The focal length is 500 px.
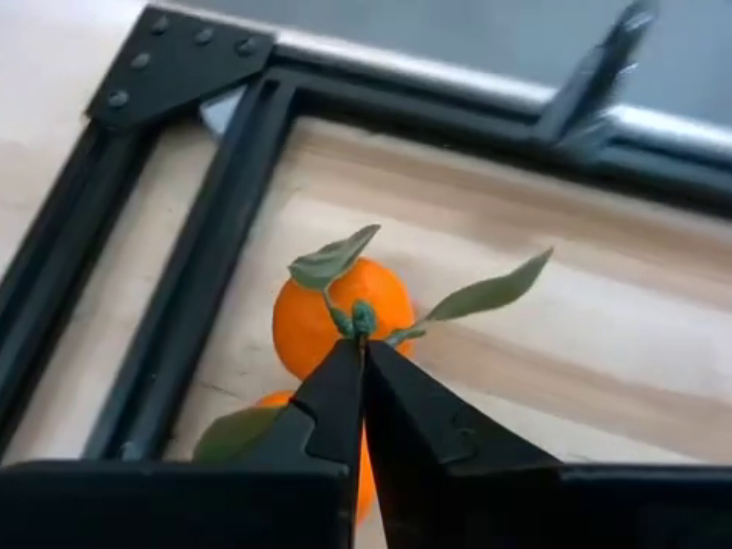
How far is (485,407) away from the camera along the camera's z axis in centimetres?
20.5

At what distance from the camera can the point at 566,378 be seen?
0.690ft

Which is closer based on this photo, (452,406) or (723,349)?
(452,406)

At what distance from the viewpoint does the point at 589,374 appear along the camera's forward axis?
0.211 metres

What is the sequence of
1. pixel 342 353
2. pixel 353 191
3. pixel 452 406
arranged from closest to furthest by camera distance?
pixel 452 406, pixel 342 353, pixel 353 191

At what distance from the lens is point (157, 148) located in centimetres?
24.7

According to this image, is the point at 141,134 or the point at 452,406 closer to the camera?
the point at 452,406

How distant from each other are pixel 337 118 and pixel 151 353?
14.8 centimetres

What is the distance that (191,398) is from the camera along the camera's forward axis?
201 millimetres

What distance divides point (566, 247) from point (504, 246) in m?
0.028

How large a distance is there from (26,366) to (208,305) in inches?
3.32

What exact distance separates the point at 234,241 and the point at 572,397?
0.157m

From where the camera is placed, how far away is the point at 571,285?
22.4 centimetres

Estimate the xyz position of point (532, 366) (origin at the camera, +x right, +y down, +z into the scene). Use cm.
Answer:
(6.9, 3.9, 21.2)

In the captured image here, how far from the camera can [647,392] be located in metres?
0.210

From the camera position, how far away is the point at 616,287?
0.734ft

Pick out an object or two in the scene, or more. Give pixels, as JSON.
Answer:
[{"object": "green stem", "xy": [360, 322]}]

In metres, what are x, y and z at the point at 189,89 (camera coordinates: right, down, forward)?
(-0.092, -0.096, 0.249)
